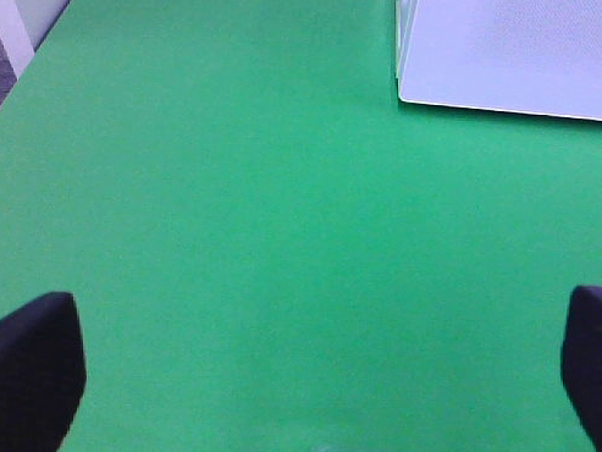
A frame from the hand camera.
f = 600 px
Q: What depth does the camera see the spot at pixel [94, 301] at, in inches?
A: 16.8 inches.
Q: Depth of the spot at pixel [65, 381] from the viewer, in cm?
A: 11.7 centimeters.
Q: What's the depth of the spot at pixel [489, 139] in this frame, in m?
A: 0.529 meters.
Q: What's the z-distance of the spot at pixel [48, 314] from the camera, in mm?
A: 110 millimeters.
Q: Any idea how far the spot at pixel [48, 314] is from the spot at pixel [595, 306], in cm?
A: 9.7 centimeters.
